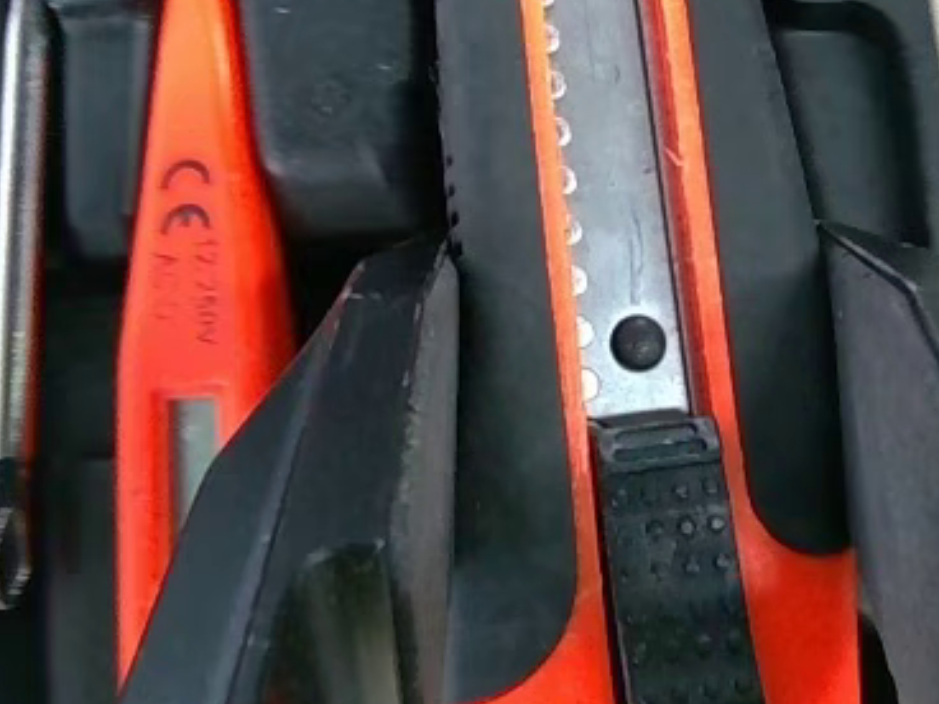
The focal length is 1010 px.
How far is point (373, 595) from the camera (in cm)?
5.8
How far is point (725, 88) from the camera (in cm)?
9.2
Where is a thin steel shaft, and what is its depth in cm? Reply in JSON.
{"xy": [6, 235], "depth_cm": 10.3}
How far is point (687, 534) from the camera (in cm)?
8.4
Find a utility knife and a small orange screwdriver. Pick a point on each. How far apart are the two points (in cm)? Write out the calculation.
Utility knife: pixel (623, 235), depth: about 9.5 cm
Small orange screwdriver: pixel (192, 246), depth: about 10.0 cm
Gap in the image plane: about 4.3 cm
Depth gap = 10.0 - 9.5 = 0.5 cm
Straight-line distance = sqrt(gap in the image plane^2 + depth gap^2) = sqrt(4.3^2 + 0.5^2) = 4.3 cm
